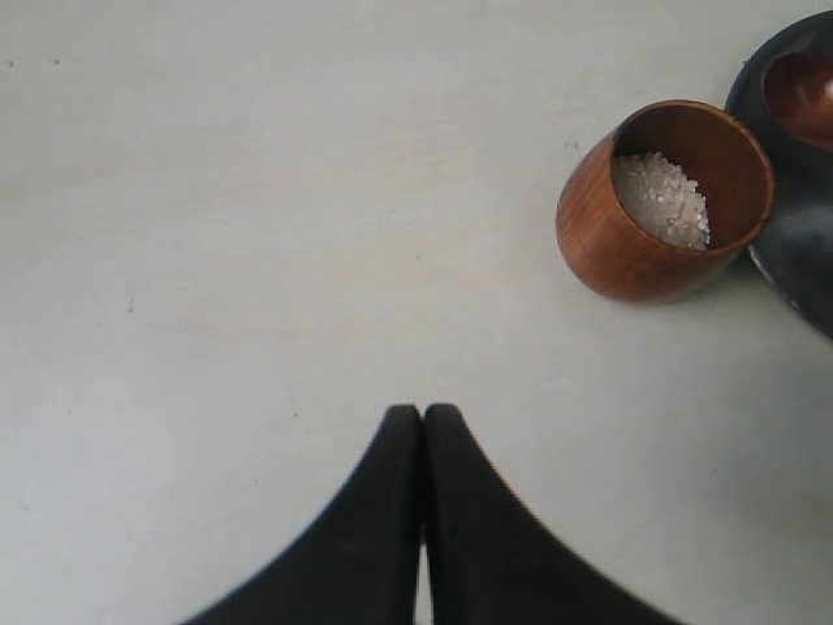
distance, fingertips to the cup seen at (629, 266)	0.166 metres
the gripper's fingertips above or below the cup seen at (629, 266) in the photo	below
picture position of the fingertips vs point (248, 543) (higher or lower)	higher
